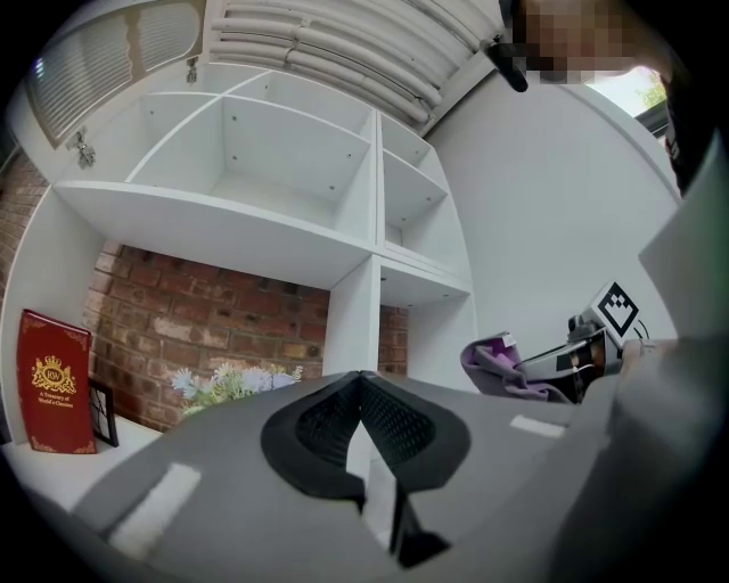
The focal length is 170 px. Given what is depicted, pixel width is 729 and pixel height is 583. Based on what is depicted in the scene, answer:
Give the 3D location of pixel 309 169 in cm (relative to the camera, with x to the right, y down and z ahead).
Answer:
(-15.3, -35.1, 42.7)

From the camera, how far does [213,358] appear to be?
1.111 feet

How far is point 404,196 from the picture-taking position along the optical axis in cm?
51.5

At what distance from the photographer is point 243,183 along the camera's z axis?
40.7 centimetres

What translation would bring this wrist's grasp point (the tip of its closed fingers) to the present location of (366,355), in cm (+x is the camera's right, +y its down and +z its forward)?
(-0.2, 3.6, 11.5)

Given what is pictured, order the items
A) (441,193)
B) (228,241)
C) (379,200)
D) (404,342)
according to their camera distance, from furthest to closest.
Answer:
(404,342)
(441,193)
(379,200)
(228,241)

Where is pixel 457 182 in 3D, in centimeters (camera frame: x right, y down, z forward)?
(55.4, -62.5, 83.0)

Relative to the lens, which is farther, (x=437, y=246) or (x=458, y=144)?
(x=458, y=144)

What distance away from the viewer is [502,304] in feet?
1.798

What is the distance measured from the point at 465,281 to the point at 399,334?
0.336 metres

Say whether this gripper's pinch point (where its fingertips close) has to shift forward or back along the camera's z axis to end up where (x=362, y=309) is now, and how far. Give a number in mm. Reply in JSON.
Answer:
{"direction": "forward", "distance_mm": 149}

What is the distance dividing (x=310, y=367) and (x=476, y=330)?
442 millimetres

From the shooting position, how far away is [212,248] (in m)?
0.262

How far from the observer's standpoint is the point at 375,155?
0.348 metres

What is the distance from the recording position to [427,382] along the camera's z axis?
422 millimetres

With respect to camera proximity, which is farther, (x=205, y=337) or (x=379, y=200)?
(x=205, y=337)

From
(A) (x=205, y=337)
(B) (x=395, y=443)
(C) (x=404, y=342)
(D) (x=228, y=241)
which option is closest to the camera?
(B) (x=395, y=443)

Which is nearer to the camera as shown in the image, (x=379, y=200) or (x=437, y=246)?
(x=379, y=200)

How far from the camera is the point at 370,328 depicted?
23.1cm

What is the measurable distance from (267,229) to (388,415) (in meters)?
0.250

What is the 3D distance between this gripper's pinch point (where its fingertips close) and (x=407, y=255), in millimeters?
232

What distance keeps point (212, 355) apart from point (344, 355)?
35.6 cm

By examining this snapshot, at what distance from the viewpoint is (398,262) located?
0.283 metres

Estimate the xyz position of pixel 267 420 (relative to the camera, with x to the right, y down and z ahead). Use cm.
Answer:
(-3.3, 4.5, 4.6)

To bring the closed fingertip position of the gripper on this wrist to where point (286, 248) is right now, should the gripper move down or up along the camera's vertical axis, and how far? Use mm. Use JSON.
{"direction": "up", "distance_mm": 121}

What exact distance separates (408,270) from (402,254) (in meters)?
0.030

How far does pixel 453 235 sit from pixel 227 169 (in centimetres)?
71.5
